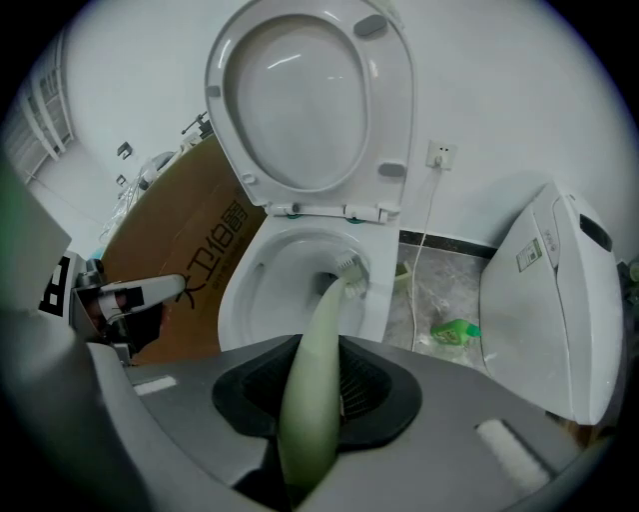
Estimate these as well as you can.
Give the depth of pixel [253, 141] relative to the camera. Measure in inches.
Roughly 9.3 inches.
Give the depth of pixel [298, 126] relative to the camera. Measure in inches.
Roughly 8.0 inches.
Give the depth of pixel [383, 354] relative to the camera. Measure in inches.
Roughly 2.7 inches.
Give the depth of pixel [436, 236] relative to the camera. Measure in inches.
Roughly 22.7 inches.
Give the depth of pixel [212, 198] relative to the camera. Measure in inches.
Roughly 13.7 inches.
